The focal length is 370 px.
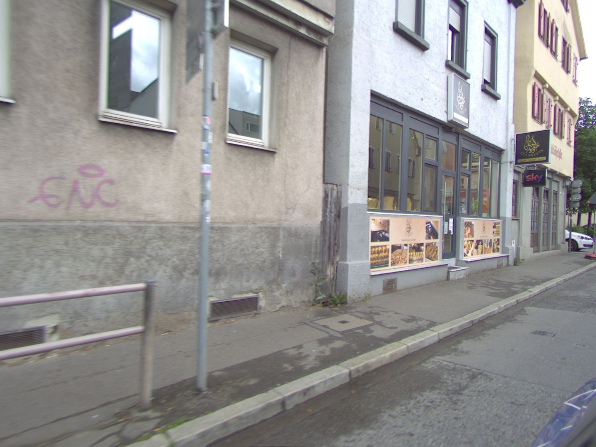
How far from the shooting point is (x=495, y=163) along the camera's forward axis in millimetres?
12317

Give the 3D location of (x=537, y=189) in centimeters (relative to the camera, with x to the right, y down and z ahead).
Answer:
(921, -127, 1476)

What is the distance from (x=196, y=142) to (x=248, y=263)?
168 cm

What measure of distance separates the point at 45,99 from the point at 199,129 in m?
1.60

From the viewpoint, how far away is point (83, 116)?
3.56m

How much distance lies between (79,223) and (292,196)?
2.89 m

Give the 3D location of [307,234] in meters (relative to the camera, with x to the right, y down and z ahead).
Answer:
(0.14, 0.17, 5.75)

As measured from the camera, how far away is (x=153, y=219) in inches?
162

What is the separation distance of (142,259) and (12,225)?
1225 millimetres

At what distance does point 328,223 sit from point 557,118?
14.5 m

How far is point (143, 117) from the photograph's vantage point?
4.18 m

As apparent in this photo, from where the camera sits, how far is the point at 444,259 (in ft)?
29.6

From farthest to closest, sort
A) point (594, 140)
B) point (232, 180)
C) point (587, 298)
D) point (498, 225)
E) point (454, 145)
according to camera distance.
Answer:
point (594, 140), point (498, 225), point (454, 145), point (587, 298), point (232, 180)

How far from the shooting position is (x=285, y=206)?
5420 mm

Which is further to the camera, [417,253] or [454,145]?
[454,145]

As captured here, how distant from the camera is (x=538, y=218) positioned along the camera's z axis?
1485cm

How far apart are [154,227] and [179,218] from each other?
1.10 ft

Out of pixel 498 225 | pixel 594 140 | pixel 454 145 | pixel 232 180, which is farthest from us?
pixel 594 140

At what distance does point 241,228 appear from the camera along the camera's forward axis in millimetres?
4903

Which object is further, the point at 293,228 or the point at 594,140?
the point at 594,140

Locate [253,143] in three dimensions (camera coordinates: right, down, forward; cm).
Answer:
(-64, -109, 521)

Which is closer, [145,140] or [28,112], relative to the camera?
[28,112]

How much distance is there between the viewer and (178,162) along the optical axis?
4.28 meters
